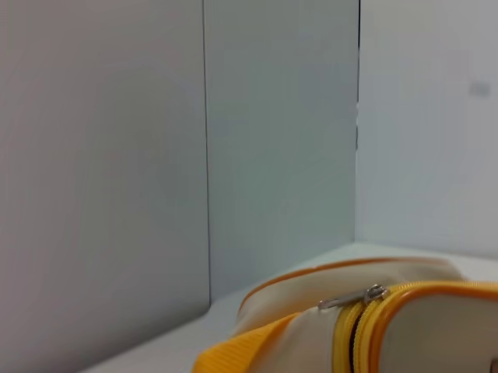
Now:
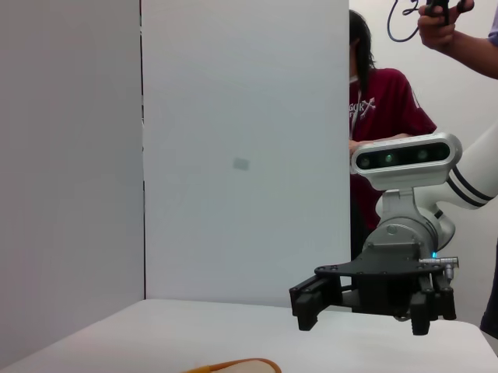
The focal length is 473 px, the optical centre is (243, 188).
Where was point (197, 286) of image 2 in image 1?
[415, 233]
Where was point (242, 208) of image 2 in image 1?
[477, 145]
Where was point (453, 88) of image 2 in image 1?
out of view
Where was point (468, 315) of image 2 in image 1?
out of view
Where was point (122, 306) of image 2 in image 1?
[333, 247]
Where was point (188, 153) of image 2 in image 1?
[410, 82]
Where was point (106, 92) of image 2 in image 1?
[322, 19]
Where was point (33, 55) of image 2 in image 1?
out of view
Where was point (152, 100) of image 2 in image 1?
[369, 25]
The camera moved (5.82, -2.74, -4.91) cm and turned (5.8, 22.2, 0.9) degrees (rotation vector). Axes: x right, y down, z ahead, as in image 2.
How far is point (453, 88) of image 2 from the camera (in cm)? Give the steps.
Same point in image 1: out of view, so can't triangulate
Estimated depth ≈ 168.8 cm
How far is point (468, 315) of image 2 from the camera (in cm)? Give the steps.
Same point in image 1: out of view, so can't triangulate
Estimated depth ≈ 170.1 cm
